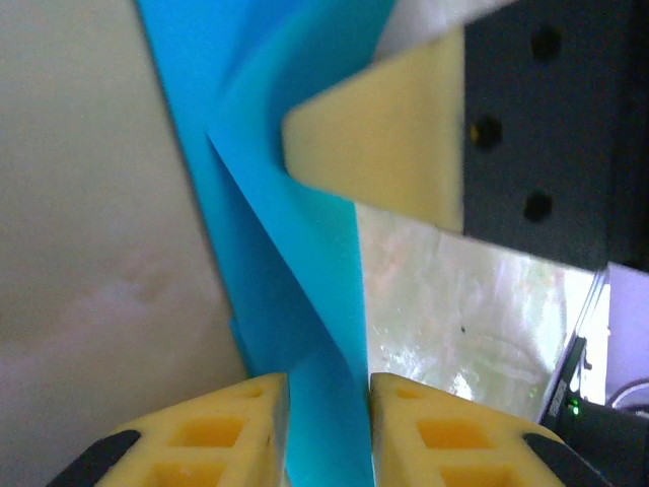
depth offset point (x=537, y=294) relative to point (x=569, y=125) (mm) = 224
line length point (x=537, y=294) to point (x=569, y=125) (mm) = 258
point (x=167, y=223) distance to camera (mm) = 76
point (x=261, y=217) farther than point (x=524, y=160) by (mm) = 24
lens-to-point (x=143, y=418) distance (mm) = 69
